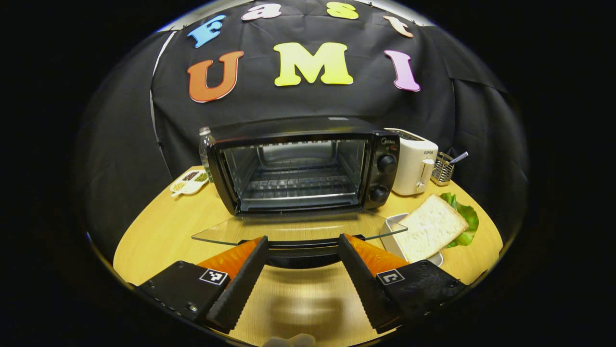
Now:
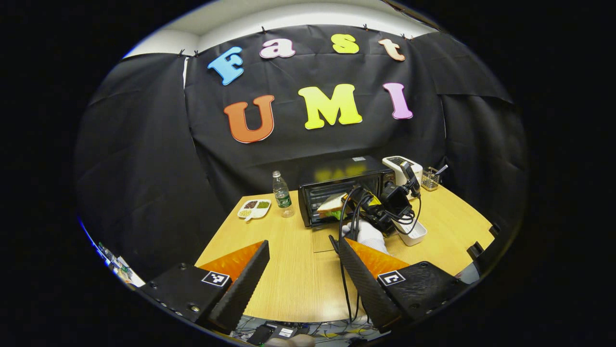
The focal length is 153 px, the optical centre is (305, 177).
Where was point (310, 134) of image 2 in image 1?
[281, 93]
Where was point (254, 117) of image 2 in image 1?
[217, 74]
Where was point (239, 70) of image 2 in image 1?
[216, 33]
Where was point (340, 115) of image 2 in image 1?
[323, 73]
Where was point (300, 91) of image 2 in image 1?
[276, 47]
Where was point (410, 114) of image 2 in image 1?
[416, 87]
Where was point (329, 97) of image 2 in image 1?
[312, 53]
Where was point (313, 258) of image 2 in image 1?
hidden
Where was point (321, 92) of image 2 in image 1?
[303, 48]
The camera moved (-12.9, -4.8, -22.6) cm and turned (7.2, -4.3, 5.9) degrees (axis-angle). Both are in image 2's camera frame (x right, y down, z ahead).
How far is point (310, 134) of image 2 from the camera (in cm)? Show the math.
Same point in image 1: (281, 93)
Lens distortion: too large to triangulate
Estimated depth ≈ 82.5 cm
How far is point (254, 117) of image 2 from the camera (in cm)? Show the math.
Same point in image 1: (217, 74)
Lens distortion: too large to triangulate
Estimated depth ≈ 77.3 cm
